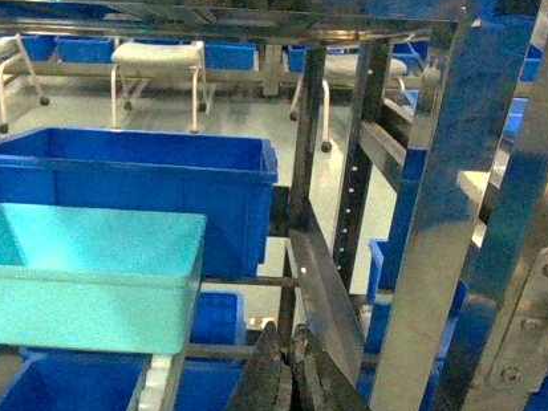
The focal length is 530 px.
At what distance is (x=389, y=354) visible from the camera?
1.165 feet

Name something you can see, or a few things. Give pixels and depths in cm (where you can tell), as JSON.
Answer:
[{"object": "light turquoise bin", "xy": [57, 273]}, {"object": "perforated steel post", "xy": [546, 219], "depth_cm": 34.5}]

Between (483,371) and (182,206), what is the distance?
51.3 cm

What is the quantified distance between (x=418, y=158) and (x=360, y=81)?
70.7 centimetres

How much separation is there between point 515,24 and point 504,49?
12 millimetres

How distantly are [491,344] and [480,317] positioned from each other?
0.020m

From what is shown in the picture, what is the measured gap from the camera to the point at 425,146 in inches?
11.50

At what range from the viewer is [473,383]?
1.361 ft

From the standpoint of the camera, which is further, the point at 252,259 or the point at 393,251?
the point at 252,259

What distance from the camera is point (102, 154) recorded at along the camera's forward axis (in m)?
1.107

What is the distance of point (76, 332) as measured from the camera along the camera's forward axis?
0.580m

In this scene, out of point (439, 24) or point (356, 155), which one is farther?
point (356, 155)

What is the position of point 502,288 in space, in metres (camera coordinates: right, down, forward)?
(0.155, 0.057, 0.373)

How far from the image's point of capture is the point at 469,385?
0.416m

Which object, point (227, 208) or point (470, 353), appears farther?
point (227, 208)

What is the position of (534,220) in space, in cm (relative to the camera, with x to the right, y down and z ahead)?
(16.3, 1.0, 34.6)

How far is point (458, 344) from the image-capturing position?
0.427 metres

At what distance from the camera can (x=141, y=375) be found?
579 mm
